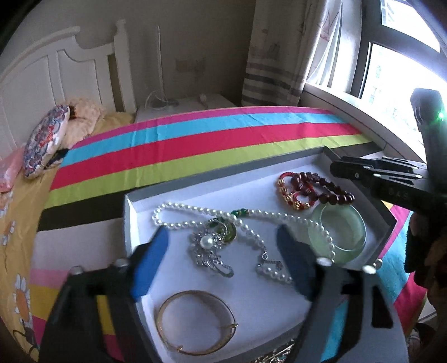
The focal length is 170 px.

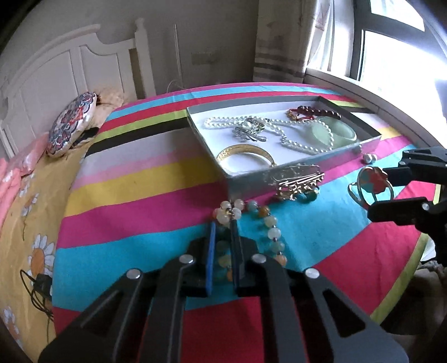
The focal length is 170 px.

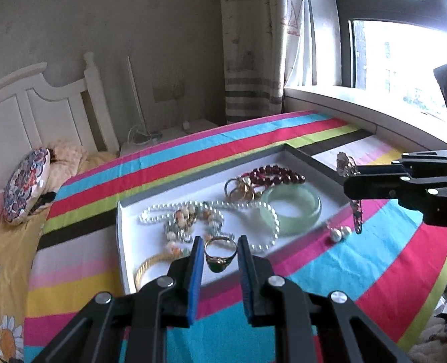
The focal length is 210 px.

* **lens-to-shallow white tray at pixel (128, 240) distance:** 23 cm.
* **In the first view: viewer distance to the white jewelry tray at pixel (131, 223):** 15 cm.
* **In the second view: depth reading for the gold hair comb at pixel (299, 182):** 15 cm.
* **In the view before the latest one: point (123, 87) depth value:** 82 cm.
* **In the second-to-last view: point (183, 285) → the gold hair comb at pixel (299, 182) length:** 13 cm.
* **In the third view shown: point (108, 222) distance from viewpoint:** 28 cm.
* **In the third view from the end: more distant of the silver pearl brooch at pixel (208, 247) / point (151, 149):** Point (151, 149).
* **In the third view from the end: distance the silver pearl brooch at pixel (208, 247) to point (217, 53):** 106 cm.
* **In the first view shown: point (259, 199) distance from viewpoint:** 20 cm.
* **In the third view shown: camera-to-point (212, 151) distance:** 43 cm.
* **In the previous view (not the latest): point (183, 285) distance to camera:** 7 cm.
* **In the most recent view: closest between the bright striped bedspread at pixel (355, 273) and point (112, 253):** The bright striped bedspread at pixel (355, 273).
